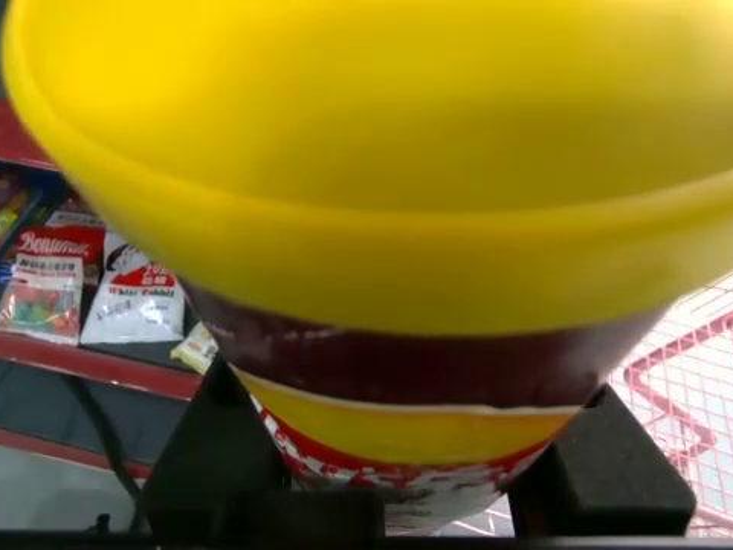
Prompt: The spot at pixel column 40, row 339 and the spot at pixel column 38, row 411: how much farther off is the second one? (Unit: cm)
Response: Roughly 32.5 cm

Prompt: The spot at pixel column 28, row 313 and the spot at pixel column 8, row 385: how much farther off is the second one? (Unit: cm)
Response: Roughly 33.5 cm

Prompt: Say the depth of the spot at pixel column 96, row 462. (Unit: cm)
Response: Roughly 95.4 cm

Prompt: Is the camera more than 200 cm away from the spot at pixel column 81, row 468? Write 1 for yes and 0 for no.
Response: 0

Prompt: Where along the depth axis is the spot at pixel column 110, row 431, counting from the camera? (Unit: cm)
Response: Roughly 96.8 cm

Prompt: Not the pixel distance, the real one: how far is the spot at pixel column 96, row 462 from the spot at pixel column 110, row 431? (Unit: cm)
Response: Roughly 6.0 cm

